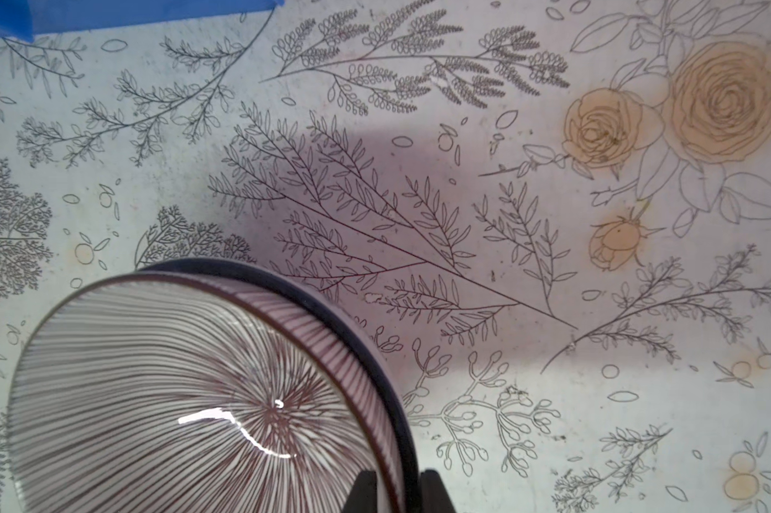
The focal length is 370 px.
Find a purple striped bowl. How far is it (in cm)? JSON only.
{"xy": [206, 408], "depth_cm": 13.4}
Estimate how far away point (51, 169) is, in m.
0.162
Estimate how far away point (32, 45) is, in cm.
15.5
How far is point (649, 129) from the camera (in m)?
0.135
